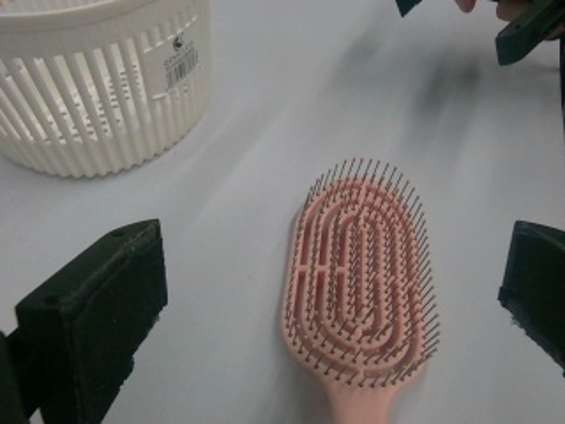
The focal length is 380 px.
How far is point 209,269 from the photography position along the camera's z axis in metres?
0.207

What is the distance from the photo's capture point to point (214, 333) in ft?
0.610

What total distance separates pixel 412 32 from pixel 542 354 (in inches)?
12.93

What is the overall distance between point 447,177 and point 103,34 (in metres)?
0.221

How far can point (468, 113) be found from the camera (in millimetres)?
309

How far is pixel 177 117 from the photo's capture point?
244 millimetres

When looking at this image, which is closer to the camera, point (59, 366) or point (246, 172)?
point (59, 366)

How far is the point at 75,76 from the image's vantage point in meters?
0.182

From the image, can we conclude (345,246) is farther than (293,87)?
No

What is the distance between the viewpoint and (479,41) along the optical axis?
38.8 cm

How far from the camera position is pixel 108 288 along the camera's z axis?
0.235 feet

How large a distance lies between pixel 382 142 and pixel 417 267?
11.2 centimetres

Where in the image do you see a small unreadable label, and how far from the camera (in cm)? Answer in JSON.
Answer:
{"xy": [182, 62], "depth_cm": 22.3}

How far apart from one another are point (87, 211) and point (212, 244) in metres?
0.076

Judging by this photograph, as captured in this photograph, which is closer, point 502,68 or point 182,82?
point 182,82

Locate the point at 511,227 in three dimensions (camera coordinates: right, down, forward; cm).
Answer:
(14.7, 1.0, 23.8)

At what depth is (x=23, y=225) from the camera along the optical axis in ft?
0.712

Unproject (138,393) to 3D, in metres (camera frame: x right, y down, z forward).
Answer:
(-0.062, 0.078, 0.167)
